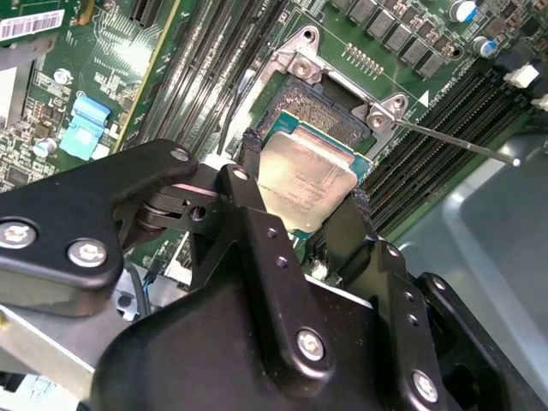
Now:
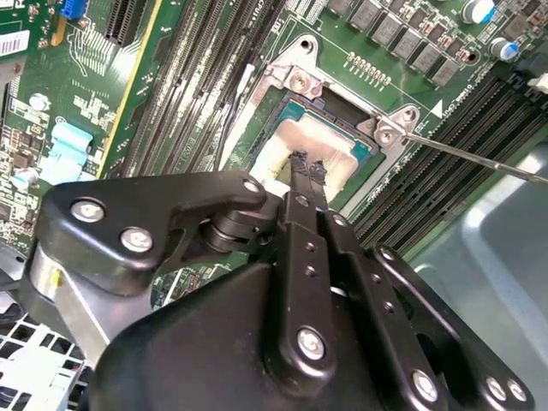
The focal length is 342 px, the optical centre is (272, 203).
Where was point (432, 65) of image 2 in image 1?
[420, 58]
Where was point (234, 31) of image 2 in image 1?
[245, 19]
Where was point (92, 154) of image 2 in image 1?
[109, 127]
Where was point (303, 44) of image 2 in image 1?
[306, 34]
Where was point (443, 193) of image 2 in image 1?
[427, 177]
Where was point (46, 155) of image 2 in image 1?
[66, 127]
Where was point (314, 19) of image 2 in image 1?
[317, 11]
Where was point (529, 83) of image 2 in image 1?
[504, 77]
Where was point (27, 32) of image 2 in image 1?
[63, 11]
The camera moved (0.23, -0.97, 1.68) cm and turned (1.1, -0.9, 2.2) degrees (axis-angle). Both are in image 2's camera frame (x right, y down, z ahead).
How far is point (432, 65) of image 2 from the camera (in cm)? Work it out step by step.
In image 1: (420, 58)
Lens distortion: small
Without the rotation = (420, 58) rotated by (-1.1, 0.9, -2.2) degrees = (420, 59)
Shift in x = 420 - 432 = -12 px
Pixels from centre = 420 - 272 = 148 px
Depth = (focal length * move right - pixels from centre * move ahead) / shift = (342 * 0.23 - 148 * 1.68) / (-12) = (78.66 - 248.64) / (-12) = -169.98 / (-12) = 14.2 cm
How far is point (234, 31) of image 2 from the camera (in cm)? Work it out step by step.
In image 1: (245, 19)
Lens distortion: small
Without the rotation = (245, 19) rotated by (-1.1, 0.9, -2.2) degrees = (244, 29)
Shift in x = 244 - 234 = 10 px
Pixels from centre = 244 - 272 = -28 px
Depth = (focal length * move right - pixels from centre * move ahead) / shift = (342 * 0.23 - (-28) * 1.68) / 10 = (78.66 - (-47.04)) / 10 = 125.7 / 10 = 12.6 cm
